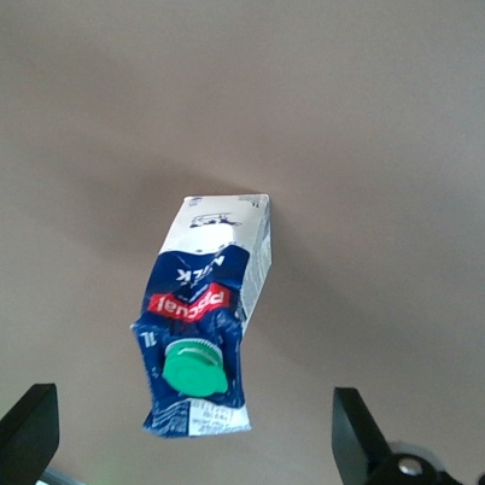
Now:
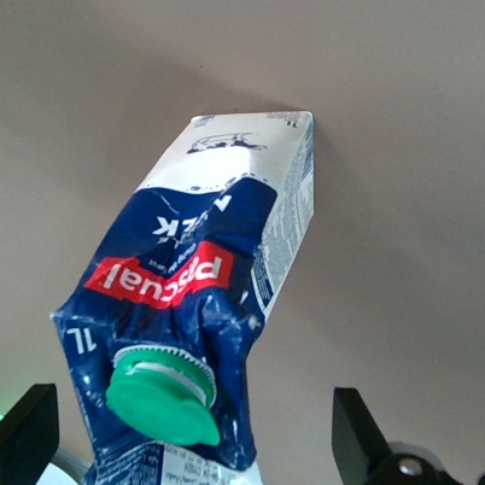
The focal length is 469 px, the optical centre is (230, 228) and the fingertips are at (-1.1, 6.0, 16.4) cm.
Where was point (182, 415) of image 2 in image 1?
[207, 375]
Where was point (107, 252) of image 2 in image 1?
[153, 291]
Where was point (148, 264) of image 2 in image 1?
[178, 297]
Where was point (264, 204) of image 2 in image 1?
[244, 260]
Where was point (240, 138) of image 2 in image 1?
[224, 217]
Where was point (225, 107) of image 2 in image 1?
[208, 191]
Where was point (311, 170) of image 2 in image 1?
[269, 234]
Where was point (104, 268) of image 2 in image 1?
[155, 300]
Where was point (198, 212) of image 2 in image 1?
[203, 266]
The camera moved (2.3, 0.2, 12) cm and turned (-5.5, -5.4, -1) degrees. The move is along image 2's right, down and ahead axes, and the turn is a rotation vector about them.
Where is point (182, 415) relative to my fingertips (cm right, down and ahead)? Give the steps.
Same point in image 1: (207, 375)
Lens distortion: small
With the camera's turn undone = (207, 375) rotated by (5.5, 5.4, 1) degrees = (249, 327)
Disparity in y = 327 − 415 = -88 px
Pixels from centre = 327 − 228 = 99 px
Depth = (focal length × move down − pixels from centre × move ahead) / disparity = (469 × 0.2 − 99 × 12) / (-88) = (93.8 − 1188) / (-88) = -1094.2 / (-88) = 12.4 cm
Right of the camera = (x − centre x) × depth / focal length = (182 − 230) × 12.4 / 469 = -1.3 cm
Down from the camera = (y − centre y) × depth / focal length = (415 − 228) × 12.4 / 469 = 4.9 cm
Offset = (right, down, depth) − fingertips = (-1.3, 4.9, 12.4) − (-1.1, 6.0, 16.4) = (-0.2, -1.1, -4.0) cm
Between the fingers? maybe
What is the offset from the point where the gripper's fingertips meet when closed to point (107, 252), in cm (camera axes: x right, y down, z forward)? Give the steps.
Same point in image 1: (153, 291)
Lens distortion: small
With the camera's turn undone = (153, 291) rotated by (5.5, 5.4, 1) degrees = (198, 244)
Disparity in x = 198 − 107 = 91 px
Pixels from centre = 198 − 230 = -32 px
Depth = (focal length × move right − pixels from centre × move ahead) / disparity = (469 × 2.3 − (-32) × 12) / 91 = (1078.7 − (-384)) / 91 = 1462.7 / 91 = 16.1 cm
Right of the camera = (x − centre x) × depth / focal length = (107 − 230) × 16.1 / 469 = -4.2 cm
Down from the camera = (y − centre y) × depth / focal length = (252 − 228) × 16.1 / 469 = 0.8 cm
Offset = (right, down, depth) − fingertips = (-4.2, 0.8, 16.1) − (-1.1, 6.0, 16.4) = (-3.1, -5.2, -0.3) cm
Between the fingers? no
